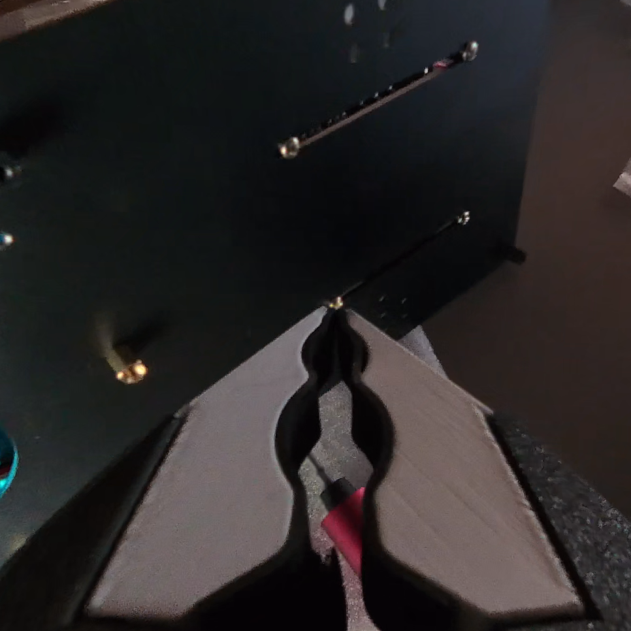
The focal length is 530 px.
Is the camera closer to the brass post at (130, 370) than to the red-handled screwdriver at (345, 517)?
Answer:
Yes
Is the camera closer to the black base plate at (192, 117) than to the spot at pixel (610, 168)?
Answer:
Yes
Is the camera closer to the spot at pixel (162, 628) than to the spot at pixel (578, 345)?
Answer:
Yes
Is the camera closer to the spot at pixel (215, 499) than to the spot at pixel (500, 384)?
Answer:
Yes
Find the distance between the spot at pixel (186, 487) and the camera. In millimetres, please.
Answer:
From the lens, the spot at pixel (186, 487) is about 79 mm away.
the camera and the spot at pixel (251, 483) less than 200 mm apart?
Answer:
Yes
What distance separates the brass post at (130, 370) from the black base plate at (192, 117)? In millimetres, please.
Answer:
In the real scene, the brass post at (130, 370) and the black base plate at (192, 117) are separated by 58 mm, point to point.
